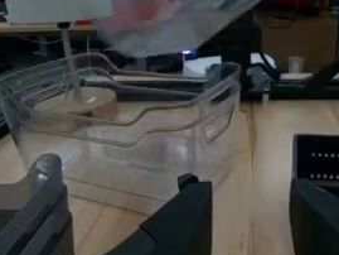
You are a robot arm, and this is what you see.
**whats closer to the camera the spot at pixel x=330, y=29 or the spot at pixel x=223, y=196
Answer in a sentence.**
Weighing the spot at pixel x=330, y=29 against the spot at pixel x=223, y=196 for camera distance, the nearer is the spot at pixel x=223, y=196.

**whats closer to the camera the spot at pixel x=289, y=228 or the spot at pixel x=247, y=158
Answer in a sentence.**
Weighing the spot at pixel x=289, y=228 against the spot at pixel x=247, y=158 for camera distance, the nearer is the spot at pixel x=289, y=228.

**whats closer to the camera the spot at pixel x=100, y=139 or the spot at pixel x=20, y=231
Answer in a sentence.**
Weighing the spot at pixel x=100, y=139 against the spot at pixel x=20, y=231 for camera distance, the nearer is the spot at pixel x=20, y=231.

